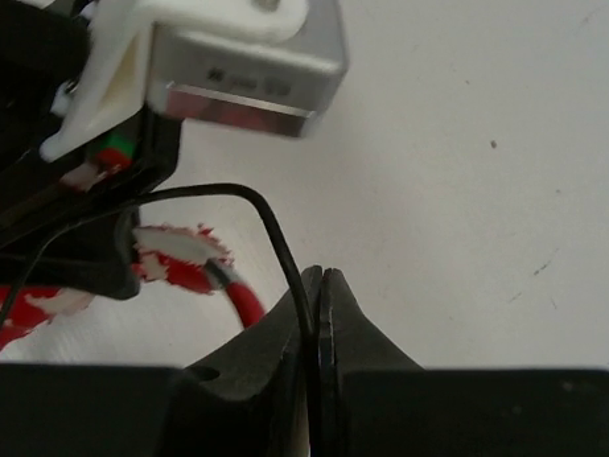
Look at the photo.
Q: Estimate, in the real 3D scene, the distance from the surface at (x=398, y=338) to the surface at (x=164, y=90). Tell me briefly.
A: Just about 31.0 cm.
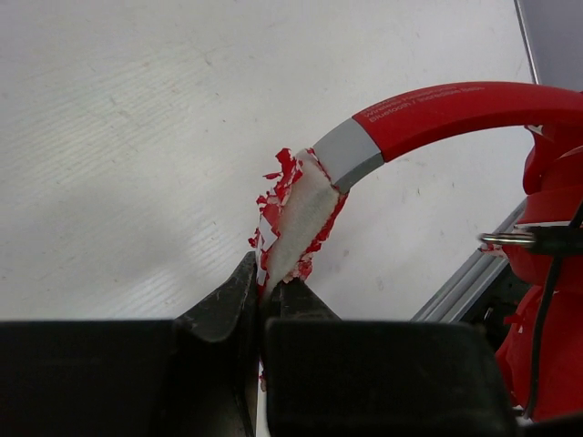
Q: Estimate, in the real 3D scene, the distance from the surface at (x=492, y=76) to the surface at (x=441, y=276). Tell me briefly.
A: Just about 22.2 cm.
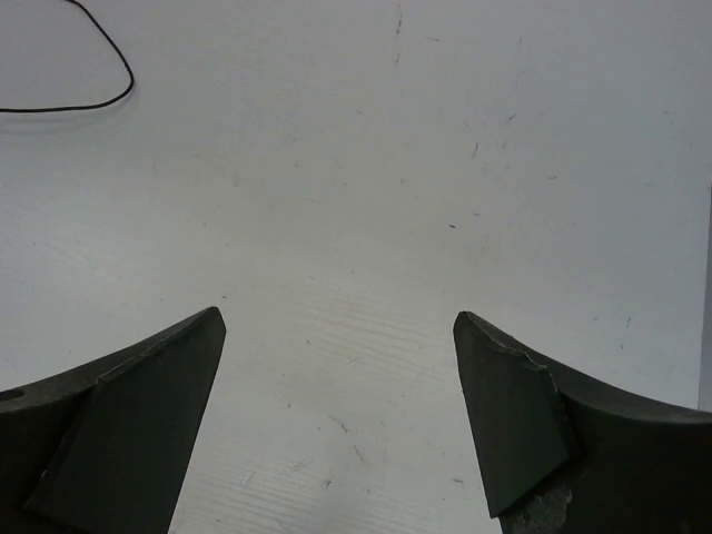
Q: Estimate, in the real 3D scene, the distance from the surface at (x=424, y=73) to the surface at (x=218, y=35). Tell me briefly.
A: Just about 17.7 cm.
